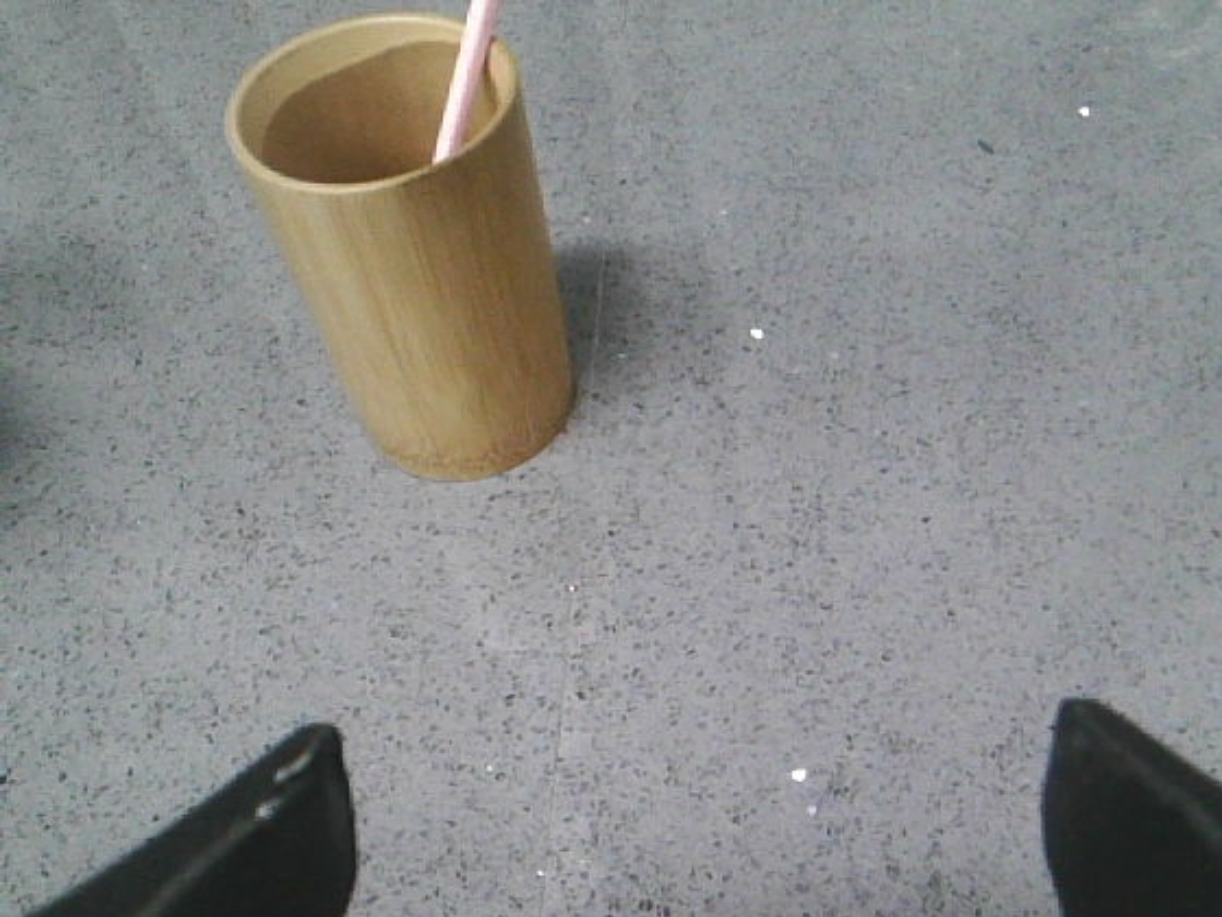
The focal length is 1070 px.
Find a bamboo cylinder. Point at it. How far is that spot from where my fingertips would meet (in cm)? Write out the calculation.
Where the fingertips would meet: at (718, 793), depth ≈ 11.7 cm
Bamboo cylinder: at (420, 260), depth ≈ 29.7 cm
Ahead = object depth - fingertip depth = 29.7 - 11.7 = 18.0 cm
Right of the fingertips ≈ -7.8 cm
Down from the fingertips ≈ -9.7 cm
Straight-line distance = √(ahead² + right² + down²) = √(18.0² + (-7.8)² + (-9.7)²) = 21.9 cm
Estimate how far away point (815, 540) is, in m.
0.365
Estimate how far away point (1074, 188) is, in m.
0.467
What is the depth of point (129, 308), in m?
0.440
